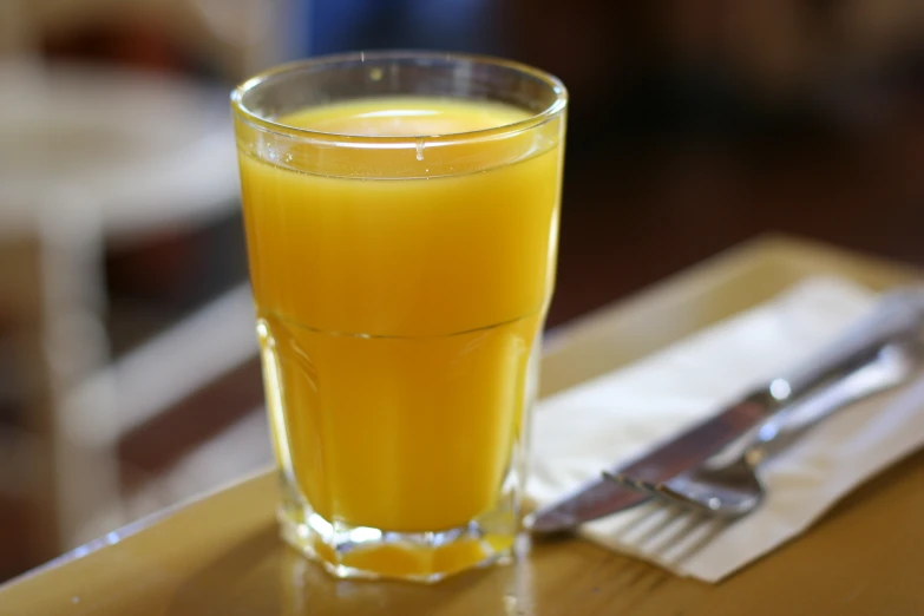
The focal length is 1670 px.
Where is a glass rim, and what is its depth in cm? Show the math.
Position in the image: (399, 139)
Edges: (231, 102), (567, 99)
Apparent size = √((567 - 231)² + (102 - 99)²) = 336 px
Actual size ≈ 8.2 cm
Distance from the camera = focal length × actual size / apparent size = 1670 × 8.2 / 336 = 40.8 cm
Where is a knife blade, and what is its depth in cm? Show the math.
Position in the image: (654, 466)
Edges: (533, 532), (777, 400)
Apparent size = √((777 - 533)² + (532 - 400)²) = 277 px
Actual size ≈ 7.6 cm
Distance from the camera = focal length × actual size / apparent size = 1670 × 7.6 / 277 = 45.8 cm
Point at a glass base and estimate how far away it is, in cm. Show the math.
Position in the image: (397, 546)
Edges: (281, 535), (512, 551)
Apparent size = √((512 - 281)² + (551 - 535)²) = 232 px
Actual size ≈ 6.1 cm
Distance from the camera = focal length × actual size / apparent size = 1670 × 6.1 / 232 = 43.9 cm
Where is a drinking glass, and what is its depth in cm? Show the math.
Position in the image: (401, 296)
Edges: (401, 52), (401, 576)
Apparent size = 576 - 52 = 524 px
Actual size ≈ 13.4 cm
Distance from the camera = focal length × actual size / apparent size = 1670 × 13.4 / 524 = 42.7 cm
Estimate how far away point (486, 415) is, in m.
0.44
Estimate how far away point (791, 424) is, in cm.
49.4
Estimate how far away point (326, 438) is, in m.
0.43
